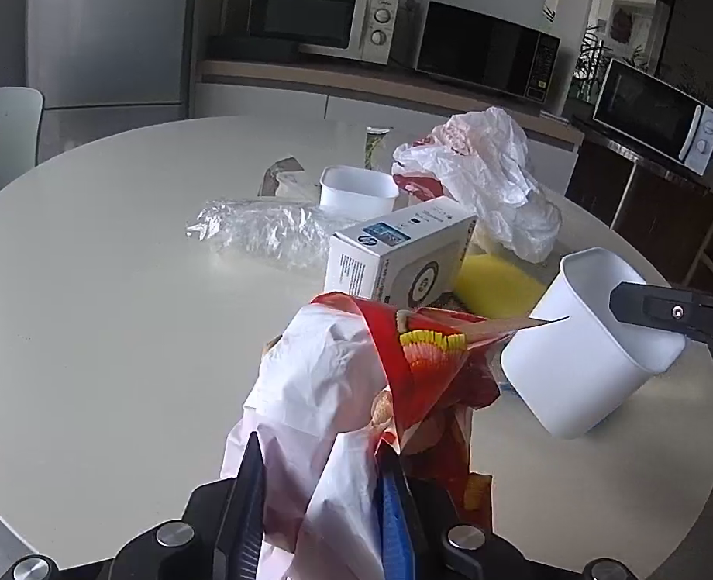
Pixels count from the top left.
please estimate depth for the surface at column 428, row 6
approx. 4 feet

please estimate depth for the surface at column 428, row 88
approx. 4 feet

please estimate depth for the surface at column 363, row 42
approx. 4 feet

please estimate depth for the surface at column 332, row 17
approx. 4 feet

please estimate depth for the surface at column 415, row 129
approx. 4 feet

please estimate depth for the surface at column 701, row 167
approx. 4 feet

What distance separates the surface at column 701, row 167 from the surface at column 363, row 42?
approx. 4 feet

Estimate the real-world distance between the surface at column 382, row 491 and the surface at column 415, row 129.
approx. 4 feet

